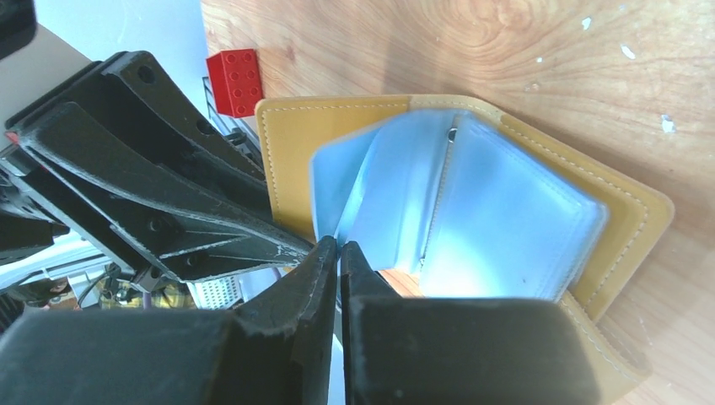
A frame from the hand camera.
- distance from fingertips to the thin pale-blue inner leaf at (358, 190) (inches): 1
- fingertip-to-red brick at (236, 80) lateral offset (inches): left 4
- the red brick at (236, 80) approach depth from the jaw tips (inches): 9
